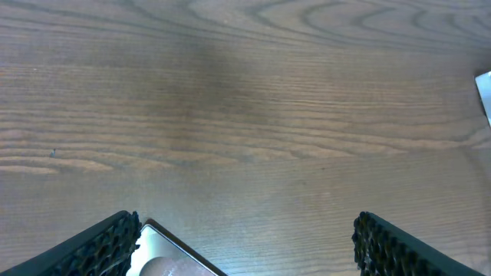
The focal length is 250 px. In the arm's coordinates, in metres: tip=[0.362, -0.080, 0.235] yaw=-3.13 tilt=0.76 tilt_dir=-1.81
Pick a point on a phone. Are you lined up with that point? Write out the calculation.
Phone: pixel (163, 257)
Where the gripper would land if it went straight down: (203, 213)
Offset right in the picture ≈ -0.046 m
Offset up in the picture ≈ -0.051 m
Picture right, in the arm's axes = (cos(yaw), sin(yaw)) = (cos(-3.13), sin(-3.13)) = (-1.000, -0.012)
Picture up, in the arm's axes = (-sin(yaw), cos(yaw)) = (0.012, -1.000)
Move = offset right · picture right + offset up · picture up = -0.046 · (-1.000, -0.012) + (-0.051) · (0.012, -1.000) = (0.045, 0.052) m
New position = tip + move = (0.362, -0.080) + (0.045, 0.052) = (0.407, -0.028) m
Length of the move = √(0.045² + 0.052²) = 0.069 m
Lined up (within 0.02 m)? 0.069 ≥ 0.02, so no
